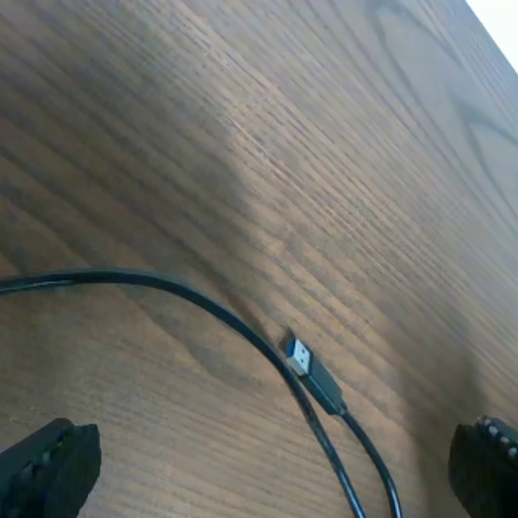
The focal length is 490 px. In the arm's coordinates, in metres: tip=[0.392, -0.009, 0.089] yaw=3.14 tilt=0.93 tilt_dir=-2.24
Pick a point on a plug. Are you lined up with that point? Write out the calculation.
Plug: at (303, 361)
Going straight down, the gripper lands at: (94, 418)
Error right in the image ≈ 0.086 m
Error up in the image ≈ 0.023 m
Image right, in the arm's axes = (cos(yaw), sin(yaw)) = (cos(3.14), sin(3.14)) = (-1.000, 0.002)
Image up, in the arm's axes = (-sin(yaw), cos(yaw)) = (-0.002, -1.000)
Move = error right × image right + error up × image up = 0.086 × (-1.000, 0.002) + 0.023 × (-0.002, -1.000) = (-0.086, -0.023) m
Goal = tip + move = (0.392, -0.009) + (-0.086, -0.023) = (0.306, -0.032) m
Distance to move = √((-0.086)² + (-0.023)²) = 0.089 m
Lined up (within 0.02 m)? 0.089 ≥ 0.02, so no
